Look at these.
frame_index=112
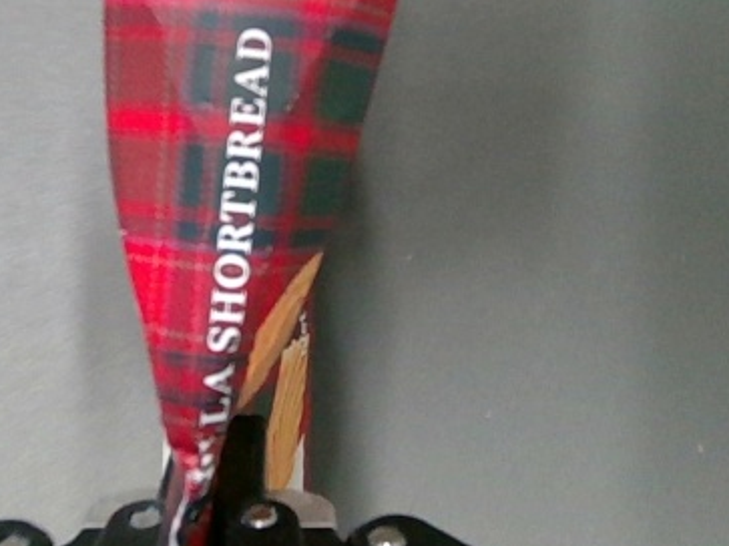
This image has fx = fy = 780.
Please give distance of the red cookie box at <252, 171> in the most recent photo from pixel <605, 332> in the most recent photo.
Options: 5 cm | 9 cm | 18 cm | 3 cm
18 cm
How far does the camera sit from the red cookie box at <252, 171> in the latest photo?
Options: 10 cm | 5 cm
10 cm
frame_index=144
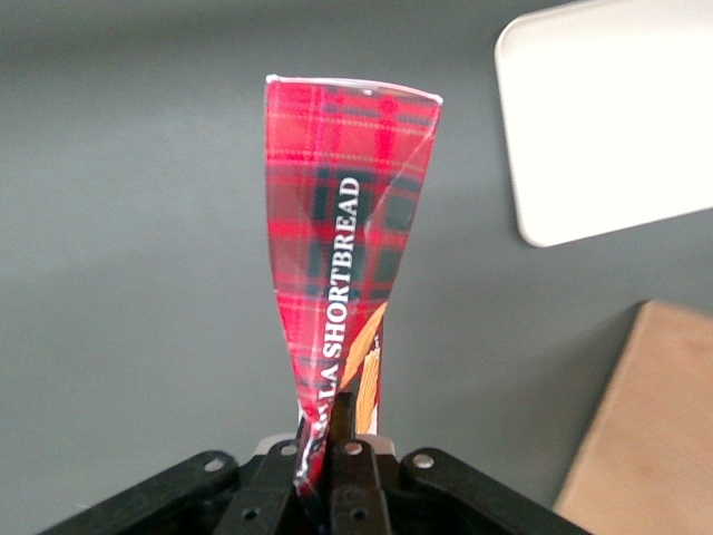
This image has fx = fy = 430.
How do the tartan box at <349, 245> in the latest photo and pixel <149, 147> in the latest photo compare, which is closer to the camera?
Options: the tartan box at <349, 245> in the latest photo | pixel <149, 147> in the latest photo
the tartan box at <349, 245> in the latest photo
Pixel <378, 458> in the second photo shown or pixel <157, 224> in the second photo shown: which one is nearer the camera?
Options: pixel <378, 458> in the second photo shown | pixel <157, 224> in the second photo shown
pixel <378, 458> in the second photo shown
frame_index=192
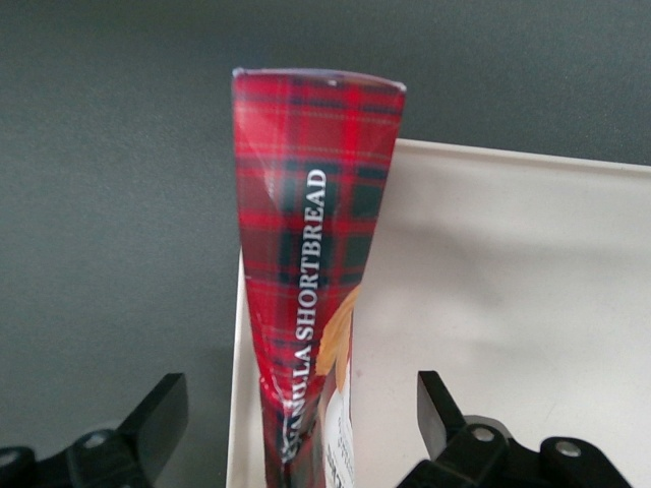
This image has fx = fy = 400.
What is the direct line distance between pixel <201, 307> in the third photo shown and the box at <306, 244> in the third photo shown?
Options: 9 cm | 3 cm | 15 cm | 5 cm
15 cm
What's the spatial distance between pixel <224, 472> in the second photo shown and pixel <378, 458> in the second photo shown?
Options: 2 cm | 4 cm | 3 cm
4 cm
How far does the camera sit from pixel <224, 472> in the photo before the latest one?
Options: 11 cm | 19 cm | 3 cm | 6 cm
11 cm
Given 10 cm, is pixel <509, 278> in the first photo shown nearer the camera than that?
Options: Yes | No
No
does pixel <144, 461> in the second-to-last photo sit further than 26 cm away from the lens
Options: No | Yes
Yes
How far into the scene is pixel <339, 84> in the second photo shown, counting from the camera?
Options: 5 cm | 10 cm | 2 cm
10 cm
